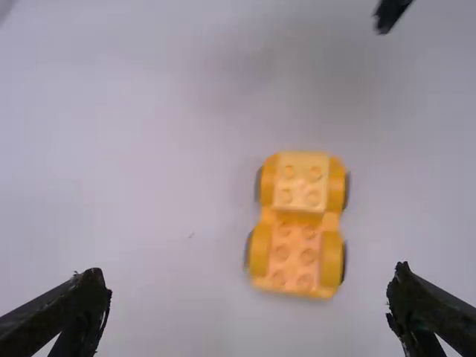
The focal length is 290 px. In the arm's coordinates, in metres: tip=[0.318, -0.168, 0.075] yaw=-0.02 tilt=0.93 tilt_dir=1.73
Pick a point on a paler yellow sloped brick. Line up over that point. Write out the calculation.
Paler yellow sloped brick: at (300, 183)
Going straight down, the gripper lands at: (285, 304)
Error right in the image ≈ 0.019 m
Error up in the image ≈ 0.069 m
Image right, in the arm's axes = (cos(yaw), sin(yaw)) = (cos(-0.02), sin(-0.02)) = (1.000, -0.020)
Image up, in the arm's axes = (-sin(yaw), cos(yaw)) = (0.020, 1.000)
Move = error right × image right + error up × image up = 0.019 × (1.000, -0.020) + 0.069 × (0.020, 1.000) = (0.020, 0.069) m
Goal = tip + move = (0.318, -0.168) + (0.020, 0.069) = (0.338, -0.099) m
Distance to move = √(0.020² + 0.069²) = 0.072 m
Lined up before the move (within 0.02 m)? 0.072 ≥ 0.02, so no
